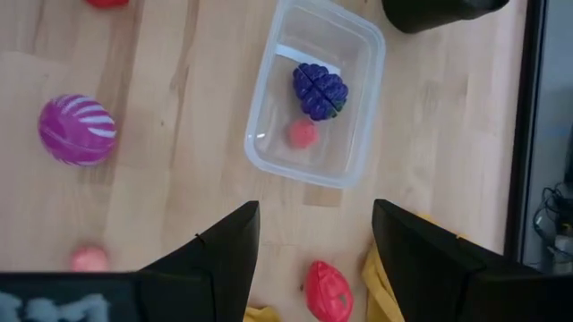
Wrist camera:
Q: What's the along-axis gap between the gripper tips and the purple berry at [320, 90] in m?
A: 0.197 m
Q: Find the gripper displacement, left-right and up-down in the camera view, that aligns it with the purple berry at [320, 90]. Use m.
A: 0.022 m right, then 0.021 m up
